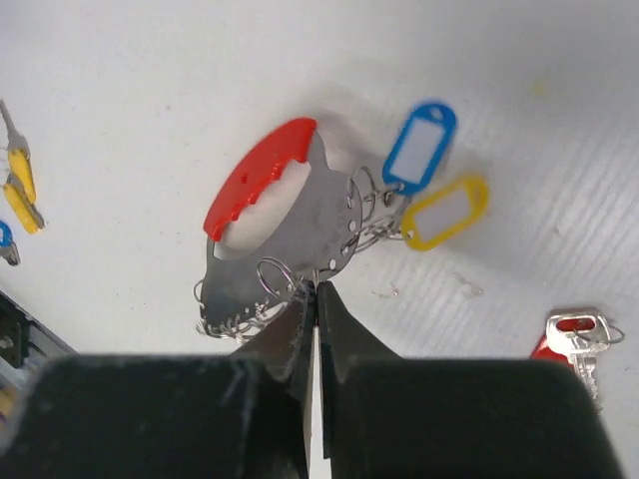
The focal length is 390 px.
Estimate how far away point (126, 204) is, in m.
0.29
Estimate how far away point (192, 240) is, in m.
0.27
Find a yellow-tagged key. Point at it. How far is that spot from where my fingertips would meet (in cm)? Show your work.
Where the fingertips would meet: at (317, 288), depth ≈ 14.9 cm
Yellow-tagged key: at (444, 214), depth ≈ 19.0 cm
Ahead = object depth − fingertip depth = 19.0 − 14.9 = 4.1 cm
Right of the fingertips ≈ 6.2 cm
Down from the fingertips ≈ -3.1 cm
Straight-line distance = √(ahead² + right² + down²) = √(4.1² + 6.2² + (-3.1)²) = 8.1 cm
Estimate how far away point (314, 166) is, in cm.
18.8
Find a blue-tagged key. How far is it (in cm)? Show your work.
Position in the image: (422, 144)
Edges: (397, 193), (443, 104)
Apparent size = √((443 − 397)² + (193 − 104)²) = 100 px
True size ≈ 4.6 cm
Distance from the camera = focal length × true size ÷ apparent size = 390 × 4.6 ÷ 100 = 17.9 cm
